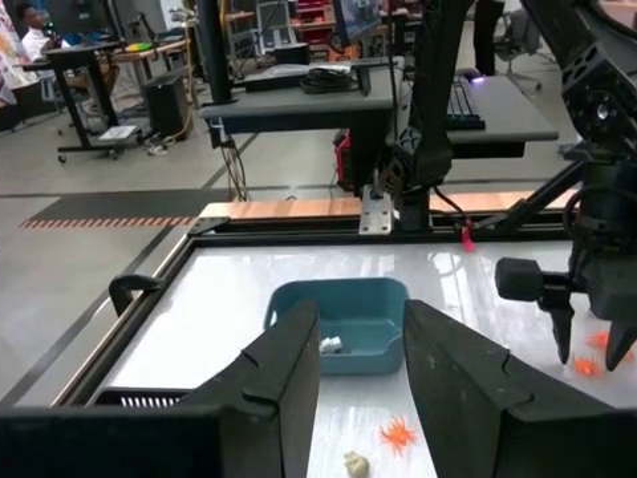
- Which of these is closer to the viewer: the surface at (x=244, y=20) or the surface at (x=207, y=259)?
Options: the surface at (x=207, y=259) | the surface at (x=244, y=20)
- the surface at (x=207, y=259)
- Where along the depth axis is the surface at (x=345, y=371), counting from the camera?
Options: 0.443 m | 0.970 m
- 0.443 m
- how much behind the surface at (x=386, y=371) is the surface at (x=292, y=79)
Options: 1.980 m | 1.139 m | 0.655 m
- 0.655 m
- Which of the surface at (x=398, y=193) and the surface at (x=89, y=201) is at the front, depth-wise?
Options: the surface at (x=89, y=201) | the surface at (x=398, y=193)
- the surface at (x=398, y=193)
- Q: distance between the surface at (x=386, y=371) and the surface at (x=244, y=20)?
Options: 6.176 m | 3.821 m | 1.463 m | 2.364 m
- 6.176 m
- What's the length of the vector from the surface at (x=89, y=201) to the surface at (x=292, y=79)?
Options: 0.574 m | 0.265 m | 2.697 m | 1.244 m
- 2.697 m
